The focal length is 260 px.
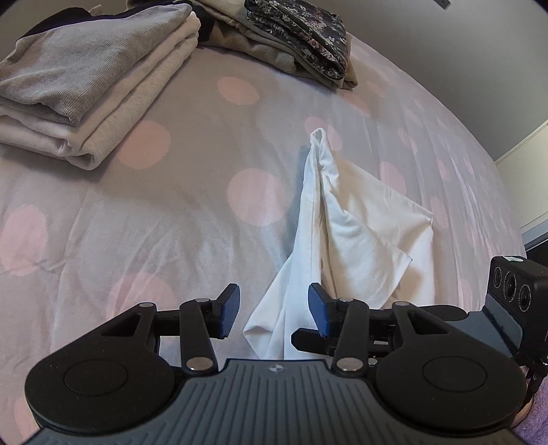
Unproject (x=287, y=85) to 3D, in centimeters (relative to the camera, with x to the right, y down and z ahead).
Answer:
(2.0, -25.5, 40.5)

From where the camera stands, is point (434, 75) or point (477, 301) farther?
point (434, 75)

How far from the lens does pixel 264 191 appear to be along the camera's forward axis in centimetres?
29.4

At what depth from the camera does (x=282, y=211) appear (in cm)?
29.4

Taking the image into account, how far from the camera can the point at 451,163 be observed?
0.62 m

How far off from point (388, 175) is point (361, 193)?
114mm

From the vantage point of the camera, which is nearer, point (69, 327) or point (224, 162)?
point (69, 327)

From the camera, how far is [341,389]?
2.01 inches

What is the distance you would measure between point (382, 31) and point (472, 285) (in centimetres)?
147.8

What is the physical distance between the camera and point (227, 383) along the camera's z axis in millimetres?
53

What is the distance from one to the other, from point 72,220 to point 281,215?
0.23 meters

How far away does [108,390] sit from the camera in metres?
0.04

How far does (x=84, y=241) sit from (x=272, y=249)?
0.19 meters

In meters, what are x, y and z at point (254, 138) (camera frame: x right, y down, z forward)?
(-0.028, -0.118, 0.322)

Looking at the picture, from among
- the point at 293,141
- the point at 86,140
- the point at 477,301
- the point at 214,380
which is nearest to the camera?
the point at 214,380

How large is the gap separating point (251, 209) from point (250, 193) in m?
0.02

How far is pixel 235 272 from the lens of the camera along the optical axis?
24.3 cm

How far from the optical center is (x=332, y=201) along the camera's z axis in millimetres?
298

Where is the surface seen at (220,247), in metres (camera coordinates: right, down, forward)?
(-0.054, 0.019, 0.247)

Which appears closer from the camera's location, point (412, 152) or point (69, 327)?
point (69, 327)

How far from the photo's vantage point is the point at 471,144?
0.90m

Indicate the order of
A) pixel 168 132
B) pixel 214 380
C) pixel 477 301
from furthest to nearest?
pixel 477 301, pixel 168 132, pixel 214 380

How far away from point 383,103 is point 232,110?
42.5 cm
